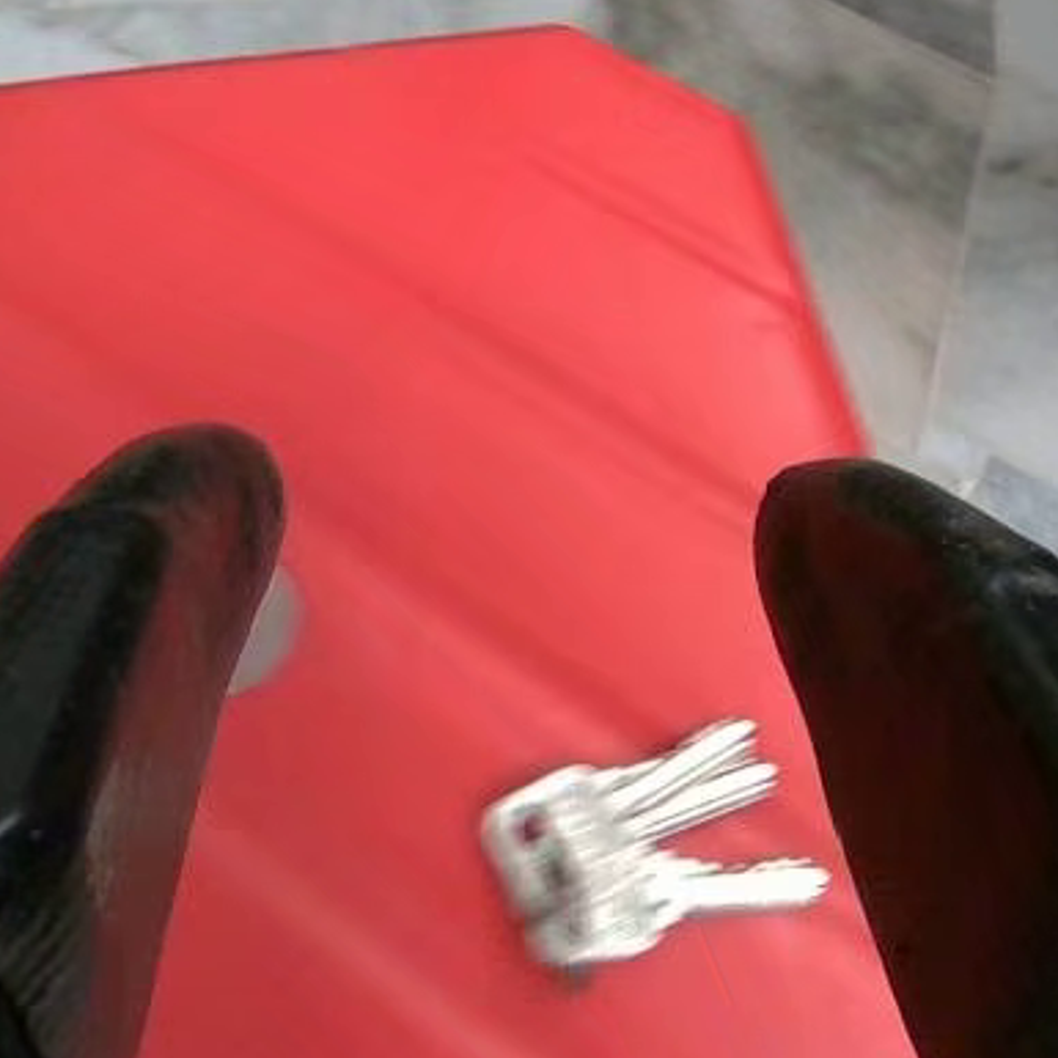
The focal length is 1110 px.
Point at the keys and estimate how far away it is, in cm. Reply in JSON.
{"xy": [633, 845], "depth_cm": 18.9}
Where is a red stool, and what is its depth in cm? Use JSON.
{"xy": [383, 325], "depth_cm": 23.7}
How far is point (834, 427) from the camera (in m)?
0.23
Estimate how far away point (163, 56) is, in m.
0.85
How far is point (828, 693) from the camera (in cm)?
8.6
